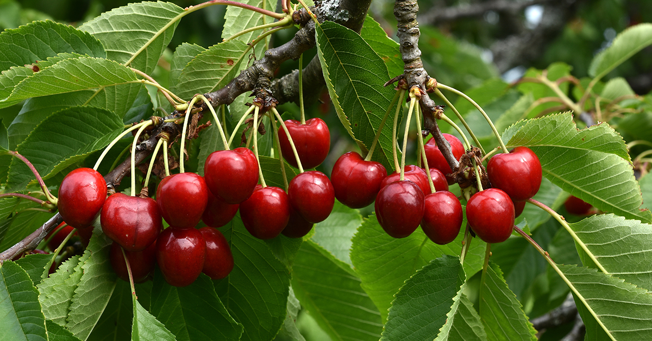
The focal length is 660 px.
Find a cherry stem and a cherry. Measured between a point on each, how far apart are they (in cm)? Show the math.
Cherry stem: pixel (569, 231), depth ≈ 27.5 cm
Cherry: pixel (131, 221), depth ≈ 23.7 cm
Difference in the image plane ≈ 17.1 cm
Depth difference = 27.5 − 23.7 = 3.8 cm
Total distance = √(difference in the image plane² + depth difference²) = √(17.1² + 3.8²) = 17.5 cm
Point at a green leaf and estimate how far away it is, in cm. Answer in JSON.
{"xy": [356, 85], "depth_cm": 27.3}
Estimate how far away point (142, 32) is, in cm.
31.1
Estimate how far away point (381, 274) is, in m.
0.30
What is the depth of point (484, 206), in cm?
24.4
